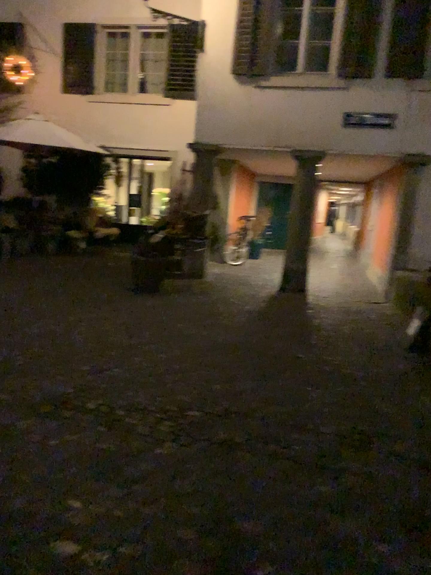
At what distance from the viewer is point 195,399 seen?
10.6 feet

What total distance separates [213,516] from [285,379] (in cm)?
190

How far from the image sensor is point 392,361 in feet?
15.0

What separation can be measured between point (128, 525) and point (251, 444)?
3.18ft

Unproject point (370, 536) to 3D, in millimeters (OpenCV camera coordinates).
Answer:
(664, 1089, 2021)

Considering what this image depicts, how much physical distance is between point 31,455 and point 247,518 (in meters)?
1.08

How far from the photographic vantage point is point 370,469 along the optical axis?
8.45 ft

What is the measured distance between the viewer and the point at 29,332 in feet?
13.7

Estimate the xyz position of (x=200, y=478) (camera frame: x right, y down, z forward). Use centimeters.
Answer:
(-7, 96, 230)

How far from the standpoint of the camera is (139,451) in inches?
97.5

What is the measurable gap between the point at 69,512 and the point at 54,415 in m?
0.87

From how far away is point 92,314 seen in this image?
499 centimetres

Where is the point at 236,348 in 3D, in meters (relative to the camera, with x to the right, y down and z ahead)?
(0.20, 0.63, 4.48)

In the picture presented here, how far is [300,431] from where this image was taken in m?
2.94

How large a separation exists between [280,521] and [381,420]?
1470 millimetres

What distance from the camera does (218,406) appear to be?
3.16 metres

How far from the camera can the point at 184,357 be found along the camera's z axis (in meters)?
4.05
